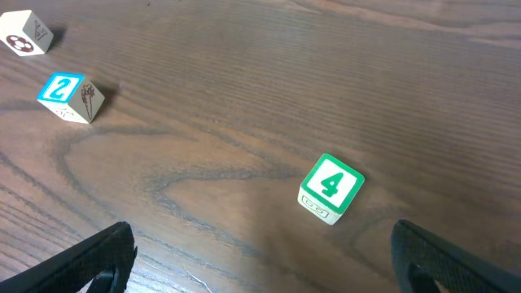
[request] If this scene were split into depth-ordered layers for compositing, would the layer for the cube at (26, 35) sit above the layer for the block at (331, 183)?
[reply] no
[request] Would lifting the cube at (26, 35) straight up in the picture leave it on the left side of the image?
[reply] yes
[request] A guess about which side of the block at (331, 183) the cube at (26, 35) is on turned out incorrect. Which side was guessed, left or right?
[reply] right
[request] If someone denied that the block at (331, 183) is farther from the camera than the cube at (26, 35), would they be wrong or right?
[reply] right
